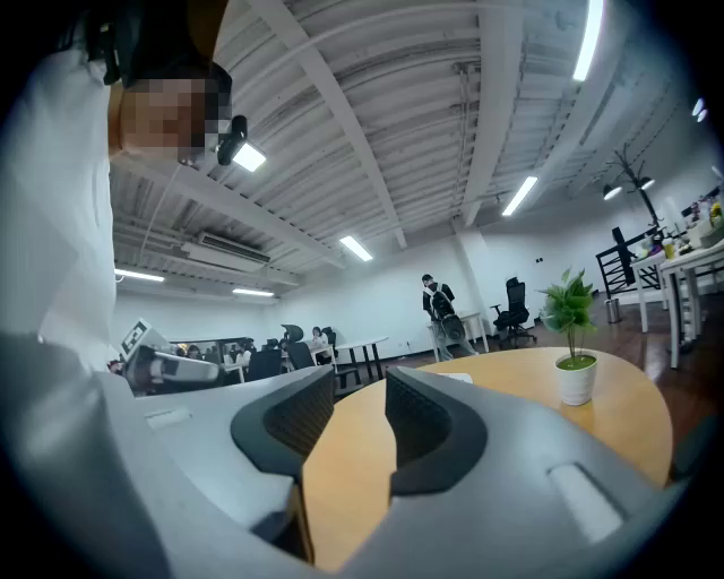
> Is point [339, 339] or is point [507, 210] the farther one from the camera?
point [339, 339]
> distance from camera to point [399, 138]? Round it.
about 1.7 m
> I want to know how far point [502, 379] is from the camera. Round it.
about 0.5 m
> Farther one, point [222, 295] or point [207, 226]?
point [222, 295]
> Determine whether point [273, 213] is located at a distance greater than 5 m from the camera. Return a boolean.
false
